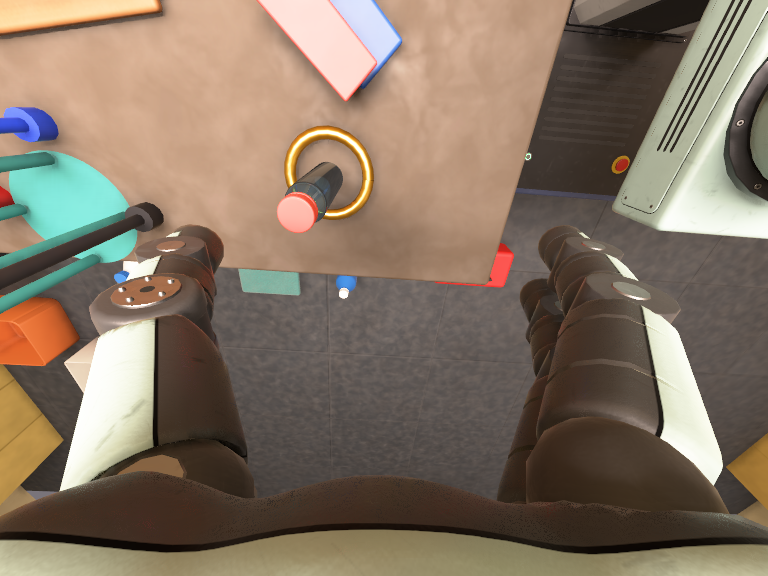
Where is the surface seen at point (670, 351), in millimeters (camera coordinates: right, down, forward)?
(61, 14, 63)

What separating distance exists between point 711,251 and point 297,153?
1.777 m

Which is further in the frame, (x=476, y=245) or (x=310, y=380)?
(x=310, y=380)

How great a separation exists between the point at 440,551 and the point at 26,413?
2.764 meters

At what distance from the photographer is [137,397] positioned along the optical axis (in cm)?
5.6

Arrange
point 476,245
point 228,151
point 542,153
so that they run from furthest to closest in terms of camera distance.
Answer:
point 542,153 → point 476,245 → point 228,151

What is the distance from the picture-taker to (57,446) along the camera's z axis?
6.182 ft

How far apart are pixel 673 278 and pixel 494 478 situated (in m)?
1.773

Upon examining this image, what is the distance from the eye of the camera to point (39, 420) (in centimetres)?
176.9

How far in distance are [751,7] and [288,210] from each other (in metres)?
0.405

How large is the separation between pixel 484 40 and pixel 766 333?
7.466 ft

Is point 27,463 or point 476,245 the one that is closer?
point 476,245

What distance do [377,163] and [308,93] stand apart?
3.41 inches

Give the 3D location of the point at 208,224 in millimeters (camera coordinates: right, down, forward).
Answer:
(-199, -72, 331)

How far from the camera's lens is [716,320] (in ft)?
4.733

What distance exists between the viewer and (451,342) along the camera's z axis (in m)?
1.508

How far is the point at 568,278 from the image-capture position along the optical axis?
10.6cm

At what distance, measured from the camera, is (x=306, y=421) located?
1.834 metres

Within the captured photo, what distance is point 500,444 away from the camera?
77.46 inches

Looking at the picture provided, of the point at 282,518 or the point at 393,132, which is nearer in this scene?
the point at 282,518

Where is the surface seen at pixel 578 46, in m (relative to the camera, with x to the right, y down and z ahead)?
(0.465, -0.577, 0.698)

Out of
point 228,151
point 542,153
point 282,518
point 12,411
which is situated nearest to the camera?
point 282,518

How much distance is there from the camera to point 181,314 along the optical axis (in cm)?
8.3
